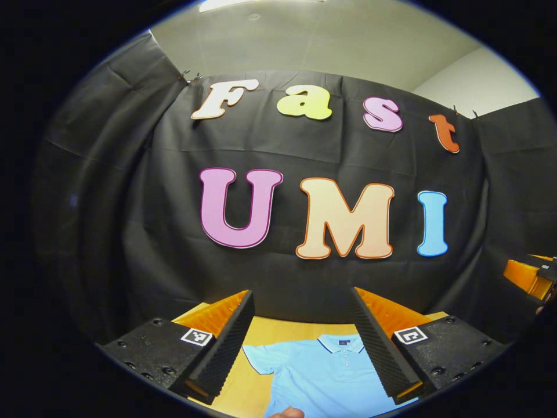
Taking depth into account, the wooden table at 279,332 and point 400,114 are 112.7 centimetres apart.
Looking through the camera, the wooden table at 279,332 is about 48.9 centimetres away.
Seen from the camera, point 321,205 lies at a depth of 58.5 centimetres.
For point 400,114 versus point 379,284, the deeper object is point 400,114.
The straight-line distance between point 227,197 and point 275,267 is 31.7 centimetres.
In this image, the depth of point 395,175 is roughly 56.8 centimetres.
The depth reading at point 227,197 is 63.1 centimetres.
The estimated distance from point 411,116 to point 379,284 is 84.8 centimetres.
